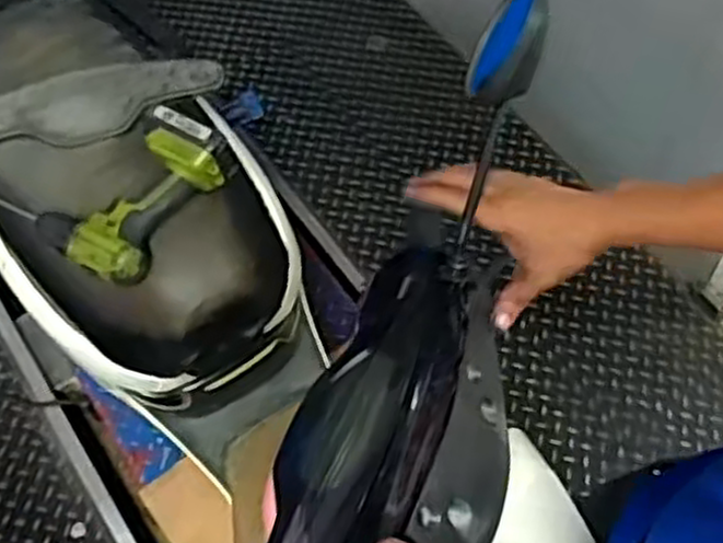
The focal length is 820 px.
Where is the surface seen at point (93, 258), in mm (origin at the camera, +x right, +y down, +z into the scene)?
(-298, -13, 961)

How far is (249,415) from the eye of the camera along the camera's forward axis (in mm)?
1302

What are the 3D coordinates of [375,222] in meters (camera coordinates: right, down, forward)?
(0.037, -0.117, 1.982)

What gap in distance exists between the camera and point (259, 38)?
2.29 meters

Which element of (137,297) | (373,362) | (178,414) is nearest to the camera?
(373,362)

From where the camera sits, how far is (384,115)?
83.60 inches

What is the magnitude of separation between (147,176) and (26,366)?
0.92 meters

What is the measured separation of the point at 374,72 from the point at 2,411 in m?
1.20

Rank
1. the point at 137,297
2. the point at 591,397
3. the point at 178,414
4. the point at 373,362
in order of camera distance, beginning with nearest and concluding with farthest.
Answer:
the point at 373,362 < the point at 137,297 < the point at 178,414 < the point at 591,397

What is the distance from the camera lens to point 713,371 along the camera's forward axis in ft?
5.50

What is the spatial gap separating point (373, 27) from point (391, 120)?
31.2 centimetres

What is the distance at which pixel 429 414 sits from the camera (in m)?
0.58

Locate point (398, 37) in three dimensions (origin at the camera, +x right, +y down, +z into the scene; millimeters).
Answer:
(104, -631, 2235)

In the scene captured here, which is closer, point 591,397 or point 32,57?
point 32,57

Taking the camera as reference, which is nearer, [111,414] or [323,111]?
[111,414]

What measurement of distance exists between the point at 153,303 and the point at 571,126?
3.867ft

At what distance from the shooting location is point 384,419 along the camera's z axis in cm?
59.5

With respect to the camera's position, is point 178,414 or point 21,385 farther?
point 21,385

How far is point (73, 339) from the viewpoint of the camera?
109.0 cm

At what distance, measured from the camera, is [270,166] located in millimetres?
2045

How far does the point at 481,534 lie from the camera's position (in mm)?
561

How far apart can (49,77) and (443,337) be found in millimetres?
699

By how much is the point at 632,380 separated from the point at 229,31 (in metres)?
1.43
